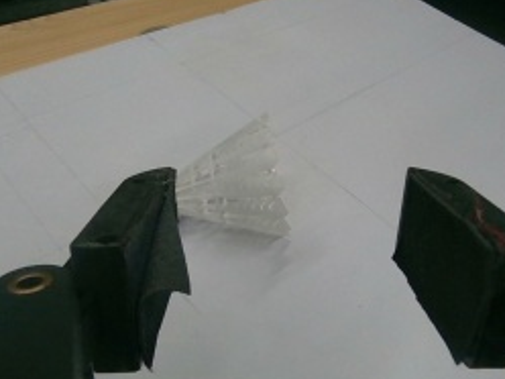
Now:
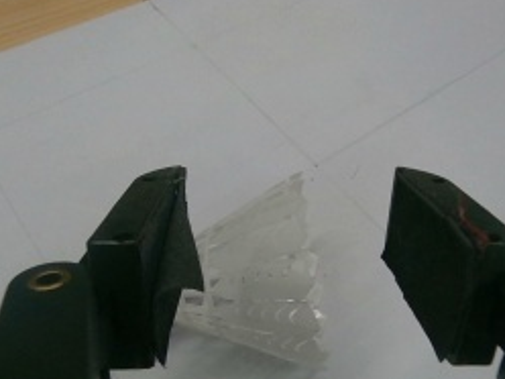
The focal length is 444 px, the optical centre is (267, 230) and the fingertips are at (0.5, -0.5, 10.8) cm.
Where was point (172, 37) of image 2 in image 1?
[164, 58]
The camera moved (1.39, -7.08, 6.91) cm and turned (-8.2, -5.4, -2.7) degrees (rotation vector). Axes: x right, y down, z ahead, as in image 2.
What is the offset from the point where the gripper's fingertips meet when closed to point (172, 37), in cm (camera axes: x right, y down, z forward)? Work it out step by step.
Match in image 1: (164, 58)
Lens distortion: small
Without the rotation = (164, 58) rotated by (8.2, 5.4, 2.7) degrees = (212, -20)
Shift in y = -20 − 37 = -57 px
Pixels from centre = -20 − 230 = -250 px
Depth = (focal length × move down − pixels from centre × move ahead) / shift = (444 × (-7.08) − (-250) × 6.91) / (-57) = (-3143.52 − (-1727.5)) / (-57) = -1416.02 / (-57) = 24.8 cm
Right of the camera = (x − centre x) × depth / focal length = (172 − 267) × 24.8 / 444 = -5.3 cm
Down from the camera = (y − centre y) × depth / focal length = (37 − 230) × 24.8 / 444 = -10.8 cm
From the fingertips = (right, down, depth) − fingertips = (-5.3, -10.8, 24.8) − (0.5, -0.5, 10.8) = (-5.8, -10.3, 14.0) cm
Is that point where the fingertips would close? no
